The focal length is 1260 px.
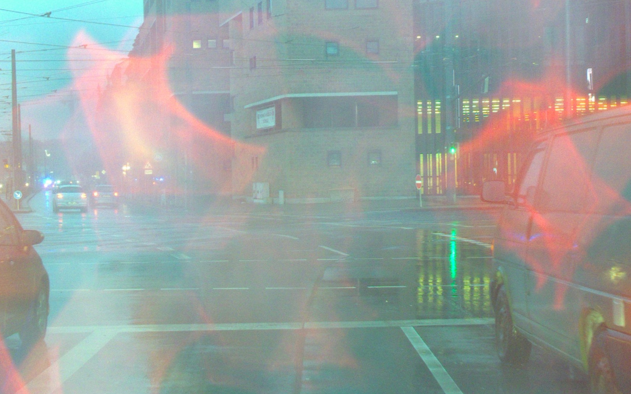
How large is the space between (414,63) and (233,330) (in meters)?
63.7

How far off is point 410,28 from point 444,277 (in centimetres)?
6957

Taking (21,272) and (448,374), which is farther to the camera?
(448,374)

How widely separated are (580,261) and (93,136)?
13179mm

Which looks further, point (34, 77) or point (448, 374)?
point (34, 77)

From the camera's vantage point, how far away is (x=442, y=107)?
246 ft

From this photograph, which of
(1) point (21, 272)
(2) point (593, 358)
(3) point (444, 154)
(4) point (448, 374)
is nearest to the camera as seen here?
(2) point (593, 358)

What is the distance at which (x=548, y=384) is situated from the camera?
20.3 ft

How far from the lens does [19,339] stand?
8.49 meters

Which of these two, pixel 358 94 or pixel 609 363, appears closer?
pixel 609 363

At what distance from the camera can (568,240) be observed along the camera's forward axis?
24.8 feet

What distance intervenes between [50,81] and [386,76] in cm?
5661

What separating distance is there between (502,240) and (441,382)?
309 cm

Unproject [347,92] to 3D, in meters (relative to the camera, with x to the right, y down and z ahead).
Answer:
(1.91, -6.24, 75.20)

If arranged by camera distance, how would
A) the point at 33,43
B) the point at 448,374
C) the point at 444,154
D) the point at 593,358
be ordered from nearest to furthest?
the point at 593,358, the point at 448,374, the point at 33,43, the point at 444,154

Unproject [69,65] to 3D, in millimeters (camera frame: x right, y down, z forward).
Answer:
(-3788, -2010, 19377)

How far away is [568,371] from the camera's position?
6.26 meters

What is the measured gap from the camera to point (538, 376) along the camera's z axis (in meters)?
6.14

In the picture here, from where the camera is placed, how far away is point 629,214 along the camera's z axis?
6.37 metres

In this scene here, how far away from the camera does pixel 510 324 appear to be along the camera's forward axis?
243 inches

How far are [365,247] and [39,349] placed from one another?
6712cm

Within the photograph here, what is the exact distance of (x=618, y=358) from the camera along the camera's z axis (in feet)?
20.1

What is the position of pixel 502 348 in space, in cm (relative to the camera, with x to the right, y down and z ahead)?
(90, 73, 608)
